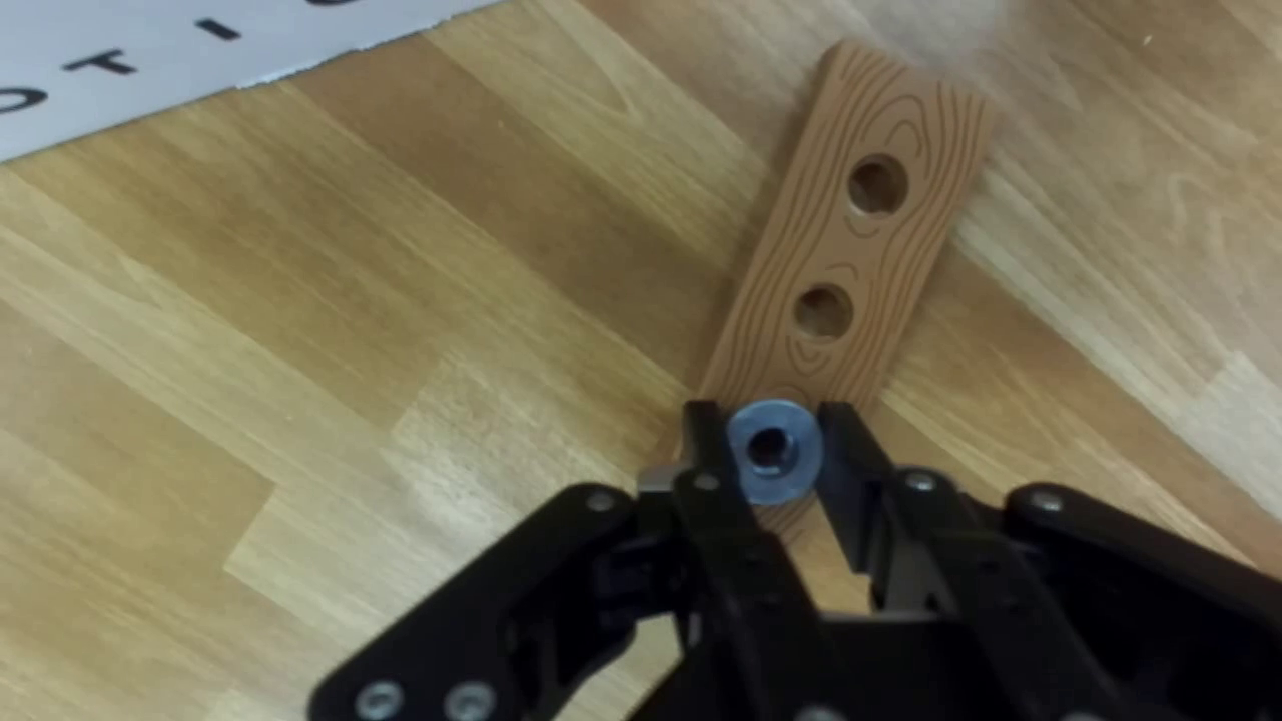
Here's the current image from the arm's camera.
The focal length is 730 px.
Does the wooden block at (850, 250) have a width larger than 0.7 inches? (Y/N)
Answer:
Y
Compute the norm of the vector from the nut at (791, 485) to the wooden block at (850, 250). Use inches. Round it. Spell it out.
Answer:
two inches
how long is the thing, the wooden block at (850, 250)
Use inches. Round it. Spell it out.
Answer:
three inches
